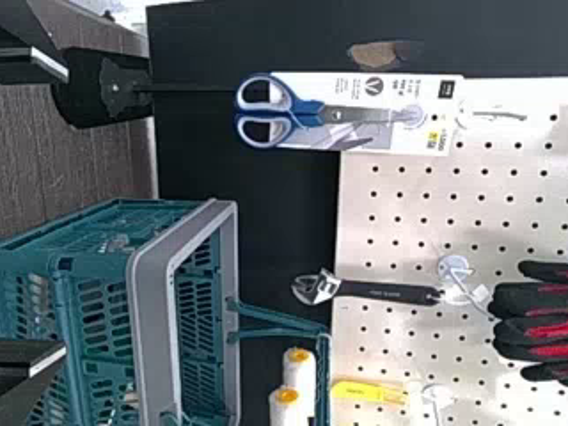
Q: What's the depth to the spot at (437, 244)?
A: 0.47 m
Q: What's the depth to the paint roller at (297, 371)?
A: 0.49 m
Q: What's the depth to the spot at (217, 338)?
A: 0.47 m
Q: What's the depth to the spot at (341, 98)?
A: 0.38 m
